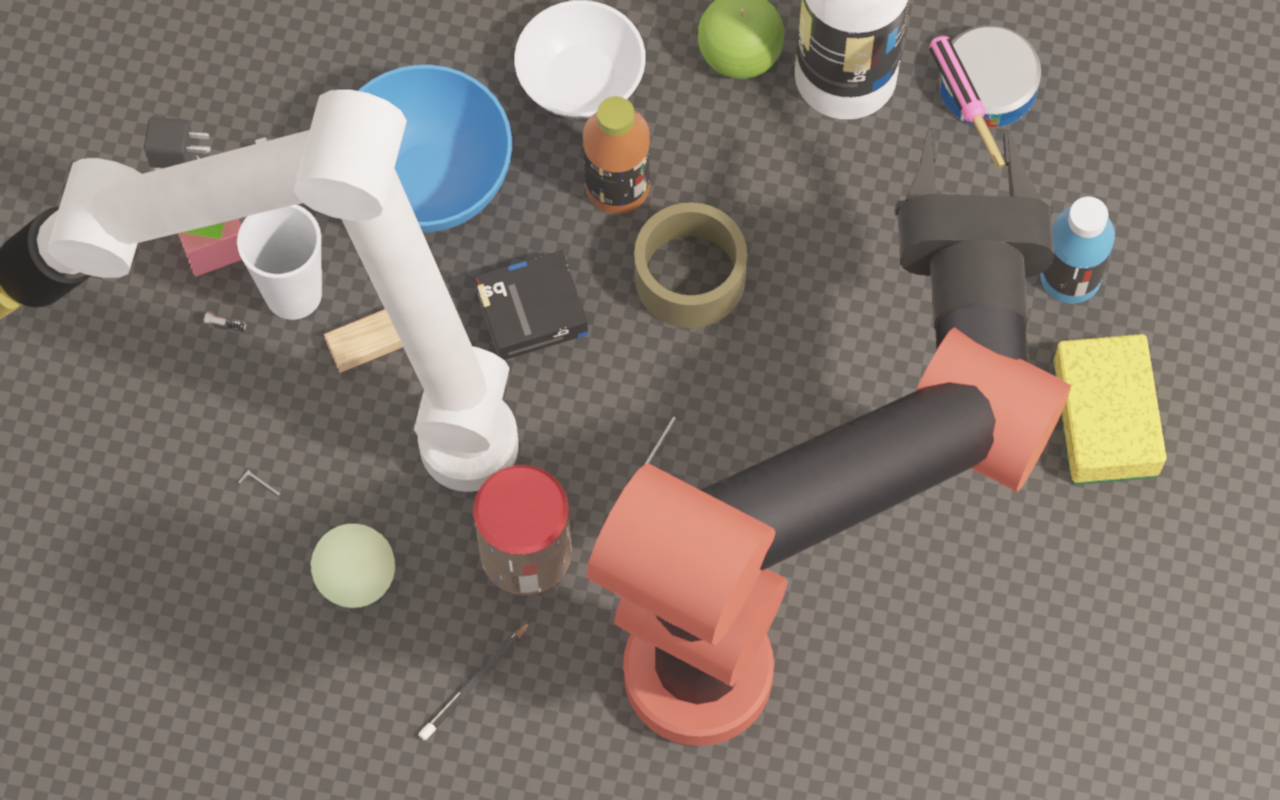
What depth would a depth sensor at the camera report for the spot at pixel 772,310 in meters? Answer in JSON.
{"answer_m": 2.64}

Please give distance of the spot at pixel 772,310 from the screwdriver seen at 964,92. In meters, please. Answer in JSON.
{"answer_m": 0.27}

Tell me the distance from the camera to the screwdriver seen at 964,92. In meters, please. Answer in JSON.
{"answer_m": 2.49}

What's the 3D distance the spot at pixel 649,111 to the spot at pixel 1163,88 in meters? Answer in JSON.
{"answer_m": 0.44}

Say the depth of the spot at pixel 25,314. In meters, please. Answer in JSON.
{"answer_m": 2.64}

